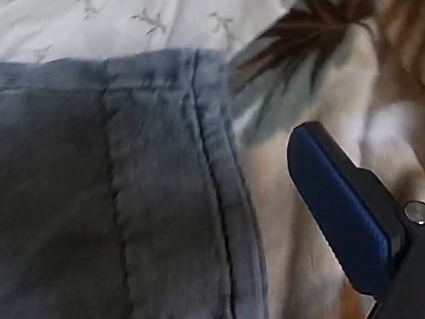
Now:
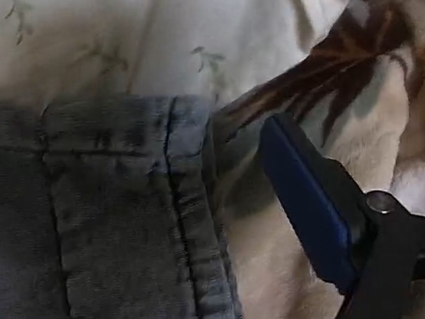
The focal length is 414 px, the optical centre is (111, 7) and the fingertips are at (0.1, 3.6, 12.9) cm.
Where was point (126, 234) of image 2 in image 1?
[163, 157]
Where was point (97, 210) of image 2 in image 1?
[142, 140]
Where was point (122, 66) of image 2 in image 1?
[162, 29]
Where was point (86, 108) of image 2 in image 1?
[136, 58]
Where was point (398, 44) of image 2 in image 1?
[364, 15]
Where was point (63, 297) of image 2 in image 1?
[112, 211]
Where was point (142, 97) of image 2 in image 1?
[176, 48]
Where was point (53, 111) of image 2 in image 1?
[112, 60]
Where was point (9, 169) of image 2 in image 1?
[74, 110]
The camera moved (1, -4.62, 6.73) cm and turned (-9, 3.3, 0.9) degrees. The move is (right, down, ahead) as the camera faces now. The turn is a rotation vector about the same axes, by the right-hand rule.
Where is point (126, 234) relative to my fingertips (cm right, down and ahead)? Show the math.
Same point in image 1: (163, 157)
Lens distortion: too large to triangulate
Depth by eye ≈ 14.9 cm
Right of the camera ≈ 0.6 cm
Down from the camera ≈ 9.1 cm
Offset = (right, down, depth) - fingertips = (0.6, 9.1, 14.9) - (0.1, 3.6, 12.9) = (0.5, 5.5, 2.0) cm
Between the fingers? no
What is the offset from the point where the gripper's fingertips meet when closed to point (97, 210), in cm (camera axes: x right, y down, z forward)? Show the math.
Same point in image 1: (142, 140)
Lens distortion: too large to triangulate
Depth by eye ≈ 15.4 cm
Right of the camera ≈ -0.6 cm
Down from the camera ≈ 8.2 cm
Offset = (right, down, depth) - fingertips = (-0.6, 8.2, 15.4) - (0.1, 3.6, 12.9) = (-0.7, 4.6, 2.5) cm
Between the fingers? no
